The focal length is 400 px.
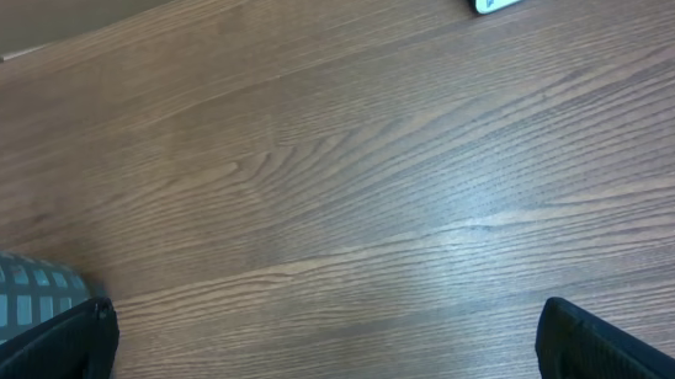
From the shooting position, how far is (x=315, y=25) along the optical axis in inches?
18.60

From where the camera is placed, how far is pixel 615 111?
0.39m

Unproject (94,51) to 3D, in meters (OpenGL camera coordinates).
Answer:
(-0.338, 0.192, -0.532)

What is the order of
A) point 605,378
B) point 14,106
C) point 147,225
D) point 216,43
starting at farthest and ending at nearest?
point 14,106, point 216,43, point 147,225, point 605,378

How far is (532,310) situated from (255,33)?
424mm

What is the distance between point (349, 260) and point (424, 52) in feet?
0.78

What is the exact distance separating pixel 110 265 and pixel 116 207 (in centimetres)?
6.7

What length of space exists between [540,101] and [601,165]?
8.2 centimetres

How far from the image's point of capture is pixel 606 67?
39.7 cm

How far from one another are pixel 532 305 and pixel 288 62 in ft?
1.17

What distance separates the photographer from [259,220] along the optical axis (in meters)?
0.42

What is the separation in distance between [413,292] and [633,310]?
7.09 inches

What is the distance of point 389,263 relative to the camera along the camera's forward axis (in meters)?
0.39

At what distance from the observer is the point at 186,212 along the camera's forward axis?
0.44 meters

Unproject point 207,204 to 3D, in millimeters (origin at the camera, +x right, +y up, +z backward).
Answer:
(-145, -17, -441)

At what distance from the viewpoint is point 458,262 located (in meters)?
0.38

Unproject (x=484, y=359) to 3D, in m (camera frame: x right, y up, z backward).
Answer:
(0.127, -0.148, -0.354)

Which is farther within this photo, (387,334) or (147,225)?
(147,225)

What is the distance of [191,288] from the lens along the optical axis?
420 mm

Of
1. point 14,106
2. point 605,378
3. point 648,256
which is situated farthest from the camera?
point 14,106

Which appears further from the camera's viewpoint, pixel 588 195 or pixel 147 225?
pixel 147 225

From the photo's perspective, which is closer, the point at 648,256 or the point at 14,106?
the point at 648,256

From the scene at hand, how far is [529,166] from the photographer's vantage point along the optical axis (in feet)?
1.27
